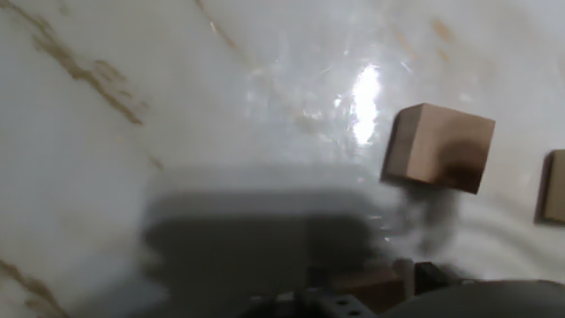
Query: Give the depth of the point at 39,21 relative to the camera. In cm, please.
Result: About 22.7 cm from the camera.
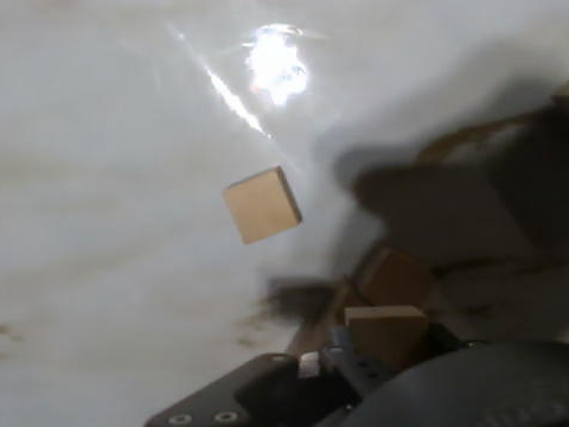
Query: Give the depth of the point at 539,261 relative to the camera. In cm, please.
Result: About 29.9 cm from the camera.
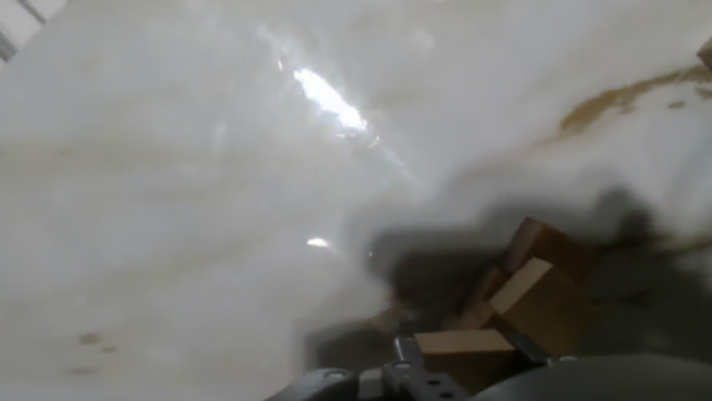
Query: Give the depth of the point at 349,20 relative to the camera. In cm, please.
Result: About 31.2 cm from the camera.
